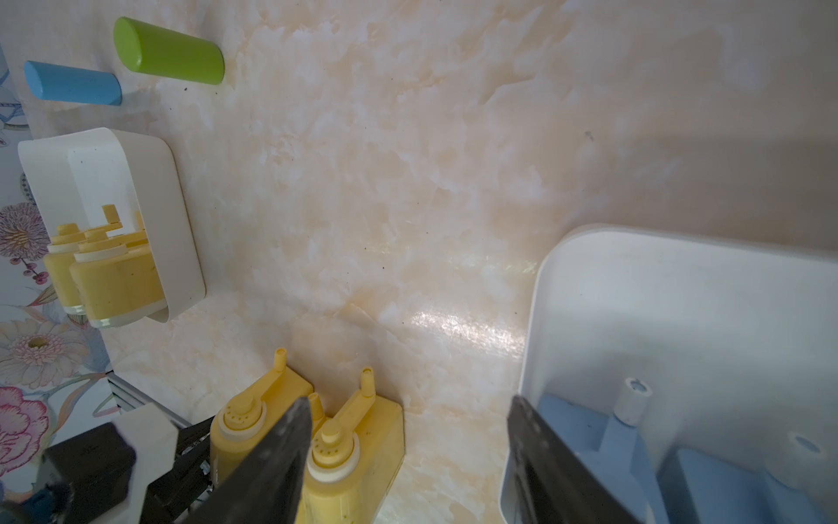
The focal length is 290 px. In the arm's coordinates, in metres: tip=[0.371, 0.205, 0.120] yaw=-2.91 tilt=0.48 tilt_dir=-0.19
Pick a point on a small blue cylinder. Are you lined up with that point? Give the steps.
Small blue cylinder: pixel (65, 84)
Where the gripper would land: (483, 291)
Gap right in the image ≈ -0.385 m
Gap up in the image ≈ 0.140 m
Image right, in the arm's axes = (cos(yaw), sin(yaw)) = (cos(-2.91), sin(-2.91)) = (-0.973, -0.230)
Image up, in the arm's axes = (-sin(yaw), cos(yaw)) = (0.230, -0.973)
Move = gap right × image right + gap up × image up = -0.385 × (-0.973, -0.230) + 0.140 × (0.230, -0.973) = (0.407, -0.048) m
Goal = tip + move = (0.371, 0.205) + (0.407, -0.048) = (0.778, 0.157) m
Length of the move = √(0.407² + (-0.048)²) = 0.410 m
Lined up (within 0.02 m)? 0.410 ≥ 0.02, so no
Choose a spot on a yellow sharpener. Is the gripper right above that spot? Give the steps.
Yellow sharpener: pixel (245, 419)
Where the gripper would land: (483, 291)
Gap right in the image ≈ -0.159 m
Gap up in the image ≈ -0.102 m
Image right, in the arm's axes = (cos(yaw), sin(yaw)) = (cos(-2.91), sin(-2.91)) = (-0.973, -0.230)
Image up, in the arm's axes = (-sin(yaw), cos(yaw)) = (0.230, -0.973)
Move = gap right × image right + gap up × image up = -0.159 × (-0.973, -0.230) + (-0.102) × (0.230, -0.973) = (0.131, 0.136) m
Goal = tip + move = (0.371, 0.205) + (0.131, 0.136) = (0.502, 0.341) m
Length of the move = √(0.131² + 0.136²) = 0.189 m
Lined up (within 0.02 m)? 0.189 ≥ 0.02, so no
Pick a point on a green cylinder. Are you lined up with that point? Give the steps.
Green cylinder: pixel (158, 51)
Where the gripper would land: (483, 291)
Gap right in the image ≈ -0.215 m
Gap up in the image ≈ 0.142 m
Image right, in the arm's axes = (cos(yaw), sin(yaw)) = (cos(-2.91), sin(-2.91)) = (-0.973, -0.230)
Image up, in the arm's axes = (-sin(yaw), cos(yaw)) = (0.230, -0.973)
Move = gap right × image right + gap up × image up = -0.215 × (-0.973, -0.230) + 0.142 × (0.230, -0.973) = (0.242, -0.089) m
Goal = tip + move = (0.371, 0.205) + (0.242, -0.089) = (0.613, 0.116) m
Length of the move = √(0.242² + (-0.089)²) = 0.258 m
Lined up (within 0.02 m)? 0.258 ≥ 0.02, so no
